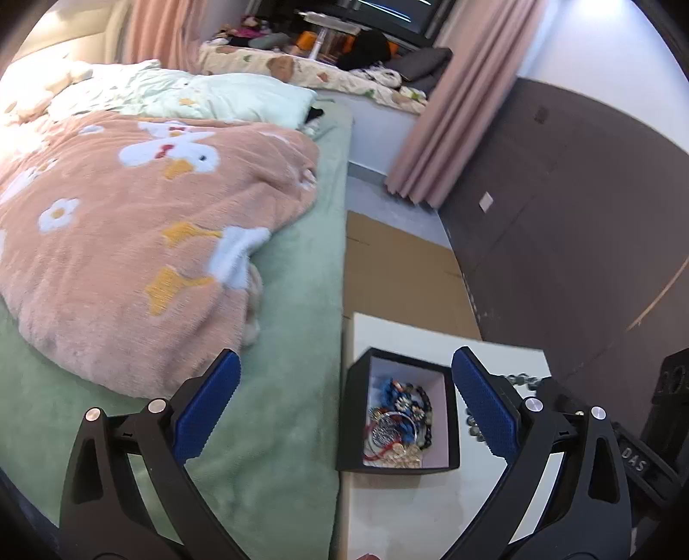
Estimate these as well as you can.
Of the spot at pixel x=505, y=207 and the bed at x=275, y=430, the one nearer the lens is the bed at x=275, y=430.
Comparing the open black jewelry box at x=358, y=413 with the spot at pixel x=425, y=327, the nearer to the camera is the open black jewelry box at x=358, y=413.
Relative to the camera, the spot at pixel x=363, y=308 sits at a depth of 38.5 in.
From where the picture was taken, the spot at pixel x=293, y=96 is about 25.9 in away.
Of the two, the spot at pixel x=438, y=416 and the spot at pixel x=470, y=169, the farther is the spot at pixel x=470, y=169.
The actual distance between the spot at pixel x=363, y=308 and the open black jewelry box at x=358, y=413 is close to 30.2 in.
